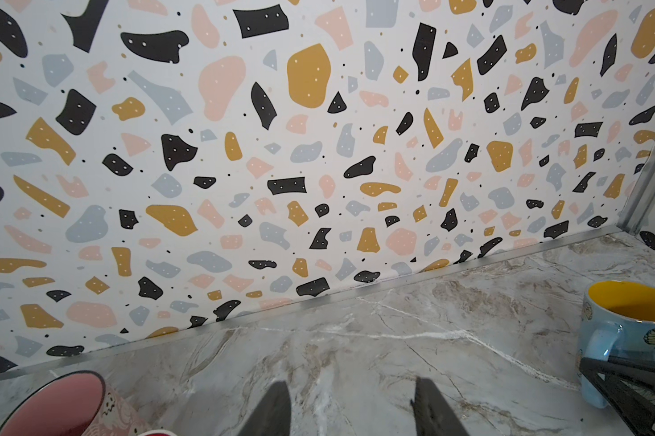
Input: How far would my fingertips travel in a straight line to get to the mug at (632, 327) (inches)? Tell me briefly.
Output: Distance from the fingertips to the mug at (632, 327): 13.7 inches.
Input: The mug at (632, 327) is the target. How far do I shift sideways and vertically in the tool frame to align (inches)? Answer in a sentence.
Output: You'd move 11.0 inches right and 5.2 inches down.
